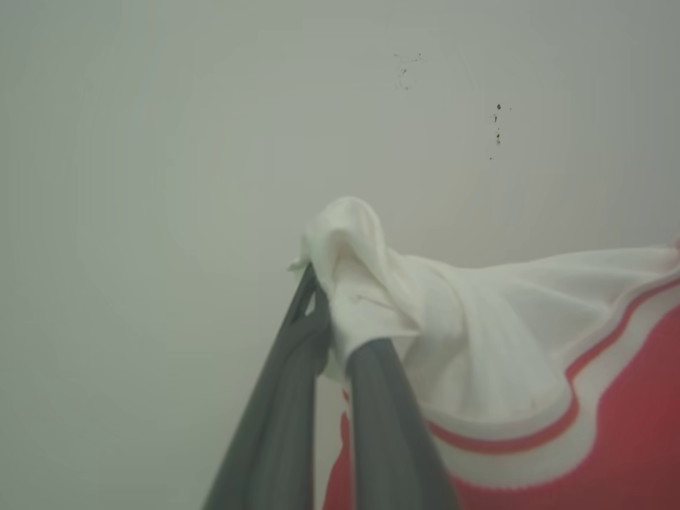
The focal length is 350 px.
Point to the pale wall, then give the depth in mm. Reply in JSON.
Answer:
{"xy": [73, 178], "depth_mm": 384}

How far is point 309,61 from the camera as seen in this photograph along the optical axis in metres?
0.418

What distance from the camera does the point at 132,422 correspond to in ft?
1.245

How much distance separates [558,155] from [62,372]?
653 mm

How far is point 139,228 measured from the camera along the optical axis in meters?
0.382

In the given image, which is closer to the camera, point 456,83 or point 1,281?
point 1,281

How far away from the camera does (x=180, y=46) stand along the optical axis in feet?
1.285

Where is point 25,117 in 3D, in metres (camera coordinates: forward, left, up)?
(0.369, 0.346, 0.151)

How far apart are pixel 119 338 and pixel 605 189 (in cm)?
61.8

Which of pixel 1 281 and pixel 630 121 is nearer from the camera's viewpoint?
pixel 1 281

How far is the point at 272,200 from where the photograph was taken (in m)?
0.423

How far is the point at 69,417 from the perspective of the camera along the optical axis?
1.258 ft

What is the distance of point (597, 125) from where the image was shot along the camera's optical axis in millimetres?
449

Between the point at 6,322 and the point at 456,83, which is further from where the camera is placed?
the point at 456,83

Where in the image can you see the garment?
(674, 397)

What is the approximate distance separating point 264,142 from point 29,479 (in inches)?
19.35

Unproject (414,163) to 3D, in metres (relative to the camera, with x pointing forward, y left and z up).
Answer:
(0.448, -0.097, 0.120)

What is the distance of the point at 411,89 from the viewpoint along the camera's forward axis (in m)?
0.439

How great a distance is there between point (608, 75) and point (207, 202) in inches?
21.77
